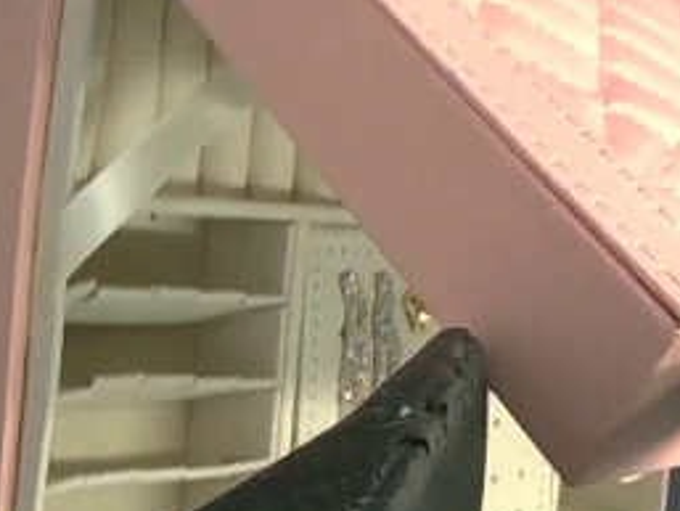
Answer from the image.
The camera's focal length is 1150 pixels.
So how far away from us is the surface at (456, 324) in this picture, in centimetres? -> About 15.1 cm.
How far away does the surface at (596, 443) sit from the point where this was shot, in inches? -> About 5.3 in.
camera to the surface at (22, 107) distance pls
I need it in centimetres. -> About 24.4 cm.
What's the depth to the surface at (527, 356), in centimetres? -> About 14.1 cm.
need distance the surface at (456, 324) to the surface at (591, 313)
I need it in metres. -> About 0.022 m.
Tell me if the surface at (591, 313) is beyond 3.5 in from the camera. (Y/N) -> Y.
